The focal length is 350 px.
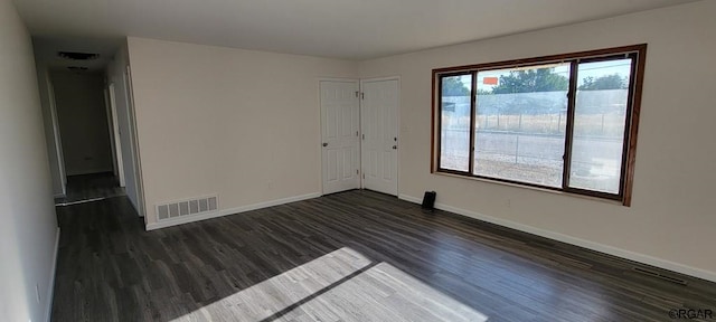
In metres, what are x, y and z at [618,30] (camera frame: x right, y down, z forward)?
(2.50, -1.25, 3.32)

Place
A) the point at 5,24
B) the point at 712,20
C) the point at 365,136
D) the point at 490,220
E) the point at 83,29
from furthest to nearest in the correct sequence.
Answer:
the point at 365,136 > the point at 490,220 > the point at 83,29 > the point at 712,20 > the point at 5,24

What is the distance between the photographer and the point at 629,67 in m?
3.34

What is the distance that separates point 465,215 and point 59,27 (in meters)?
5.24

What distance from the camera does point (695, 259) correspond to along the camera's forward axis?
307 centimetres

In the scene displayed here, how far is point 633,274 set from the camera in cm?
312

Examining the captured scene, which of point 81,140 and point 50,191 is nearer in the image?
point 50,191

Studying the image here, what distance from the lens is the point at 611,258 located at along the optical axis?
3.44 m

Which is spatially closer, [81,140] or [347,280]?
[347,280]

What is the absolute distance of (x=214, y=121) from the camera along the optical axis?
15.6 feet

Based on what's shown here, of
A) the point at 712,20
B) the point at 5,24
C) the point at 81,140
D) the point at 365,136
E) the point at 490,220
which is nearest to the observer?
the point at 5,24

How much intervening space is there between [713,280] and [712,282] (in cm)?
3

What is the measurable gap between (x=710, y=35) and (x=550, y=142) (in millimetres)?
1572

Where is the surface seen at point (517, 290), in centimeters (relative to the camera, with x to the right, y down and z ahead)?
(132, 107, 287)

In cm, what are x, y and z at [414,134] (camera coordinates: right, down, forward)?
(89, -41, 545)

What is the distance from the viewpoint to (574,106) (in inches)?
147

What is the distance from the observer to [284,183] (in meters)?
5.61

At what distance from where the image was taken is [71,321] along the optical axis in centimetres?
248

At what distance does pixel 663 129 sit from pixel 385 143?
3674 millimetres

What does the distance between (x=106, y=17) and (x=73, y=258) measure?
245cm

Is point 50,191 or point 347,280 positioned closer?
point 347,280

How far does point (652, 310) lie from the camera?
2568 mm

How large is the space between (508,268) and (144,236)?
410 centimetres
